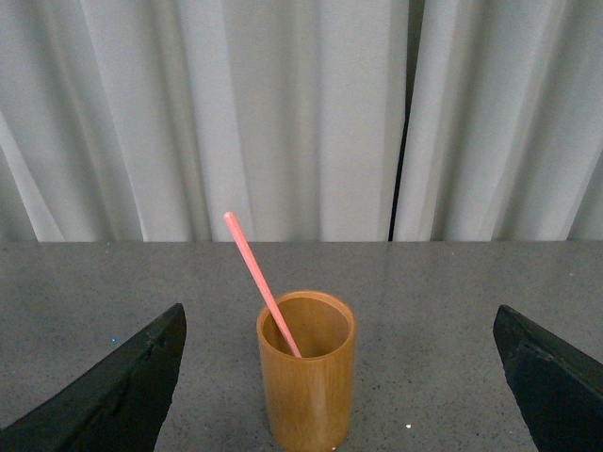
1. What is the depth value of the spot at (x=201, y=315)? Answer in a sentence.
Its depth is about 20.0 inches.
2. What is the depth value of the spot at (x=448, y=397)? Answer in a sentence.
Its depth is about 15.4 inches.
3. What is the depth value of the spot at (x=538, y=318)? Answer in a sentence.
Its depth is about 19.5 inches.
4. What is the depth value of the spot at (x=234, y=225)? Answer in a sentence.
Its depth is about 12.1 inches.
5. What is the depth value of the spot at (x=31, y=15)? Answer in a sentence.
Its depth is about 19.8 inches.
